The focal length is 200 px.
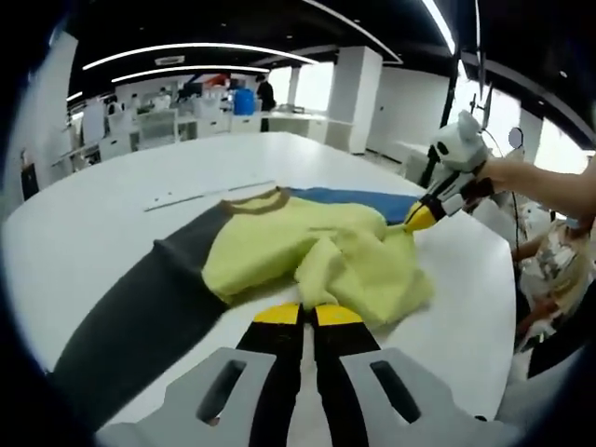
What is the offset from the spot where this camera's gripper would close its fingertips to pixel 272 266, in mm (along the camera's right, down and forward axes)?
(-33, 0, 78)

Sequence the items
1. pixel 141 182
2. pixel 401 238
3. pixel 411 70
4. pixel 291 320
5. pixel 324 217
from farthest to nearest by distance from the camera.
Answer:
pixel 411 70
pixel 141 182
pixel 324 217
pixel 401 238
pixel 291 320

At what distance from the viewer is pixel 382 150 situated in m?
4.644

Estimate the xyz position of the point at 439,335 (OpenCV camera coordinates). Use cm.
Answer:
(15.3, 13.4, 16.0)

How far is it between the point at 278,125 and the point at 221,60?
4240 mm

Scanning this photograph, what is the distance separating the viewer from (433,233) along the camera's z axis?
350mm

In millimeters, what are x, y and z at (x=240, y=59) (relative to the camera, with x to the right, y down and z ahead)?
(-2159, -5268, 4660)

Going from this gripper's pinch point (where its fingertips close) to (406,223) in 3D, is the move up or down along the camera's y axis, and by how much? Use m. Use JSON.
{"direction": "up", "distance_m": 0.044}

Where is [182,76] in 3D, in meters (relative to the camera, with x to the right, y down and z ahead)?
(-3.940, -4.511, 4.095)

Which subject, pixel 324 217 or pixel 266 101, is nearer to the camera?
pixel 324 217

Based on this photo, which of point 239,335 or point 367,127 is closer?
point 239,335

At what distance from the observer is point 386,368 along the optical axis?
0.051 metres

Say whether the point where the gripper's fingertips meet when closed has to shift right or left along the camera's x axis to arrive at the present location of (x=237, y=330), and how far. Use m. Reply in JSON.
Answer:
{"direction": "left", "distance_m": 0.061}

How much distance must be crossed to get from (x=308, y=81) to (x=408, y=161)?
472.2cm

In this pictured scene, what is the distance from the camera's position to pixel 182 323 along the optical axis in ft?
0.467

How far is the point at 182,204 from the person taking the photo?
31.0 centimetres

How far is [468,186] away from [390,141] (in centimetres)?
499.2

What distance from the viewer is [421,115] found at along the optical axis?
11.811ft

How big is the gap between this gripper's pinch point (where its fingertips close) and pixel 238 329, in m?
0.084

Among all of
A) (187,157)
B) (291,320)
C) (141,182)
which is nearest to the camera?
(291,320)

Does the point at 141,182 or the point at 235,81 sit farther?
the point at 235,81

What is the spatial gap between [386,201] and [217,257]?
0.374m

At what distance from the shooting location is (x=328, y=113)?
4.275m

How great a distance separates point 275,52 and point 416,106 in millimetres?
4091

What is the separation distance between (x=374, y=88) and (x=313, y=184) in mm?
4722

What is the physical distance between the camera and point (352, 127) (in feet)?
12.612

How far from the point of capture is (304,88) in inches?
197.50
